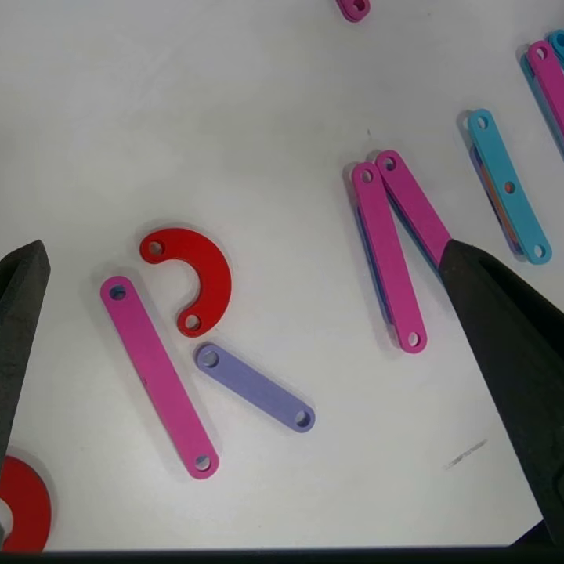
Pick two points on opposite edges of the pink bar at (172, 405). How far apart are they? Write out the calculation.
True size ≈ 13.2 cm
Endpoints: (110, 278), (208, 476)
Size in pixels = √((208 − 110)² + (476 − 278)²) = 221 px
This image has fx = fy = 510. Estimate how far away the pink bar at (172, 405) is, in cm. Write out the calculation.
Depth = focal length × true size ÷ size in pixels = 510 × 13.2 ÷ 221 = 30.5 cm
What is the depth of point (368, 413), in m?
0.334
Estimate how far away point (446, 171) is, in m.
0.359
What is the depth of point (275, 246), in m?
0.327
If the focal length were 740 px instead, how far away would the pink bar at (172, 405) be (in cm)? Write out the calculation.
Depth = focal length × true size ÷ size in pixels = 740 × 13.2 ÷ 221 = 44.2 cm
